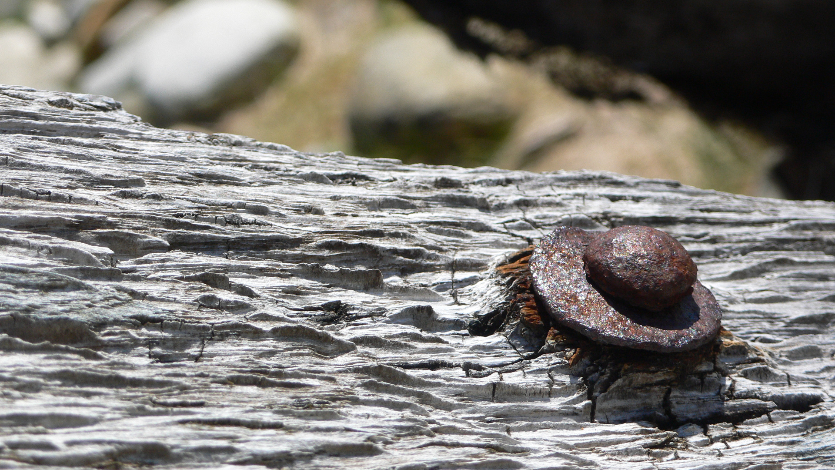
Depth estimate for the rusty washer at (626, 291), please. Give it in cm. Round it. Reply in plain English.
About 20cm.
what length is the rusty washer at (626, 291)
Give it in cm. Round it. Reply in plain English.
Around 5cm long.
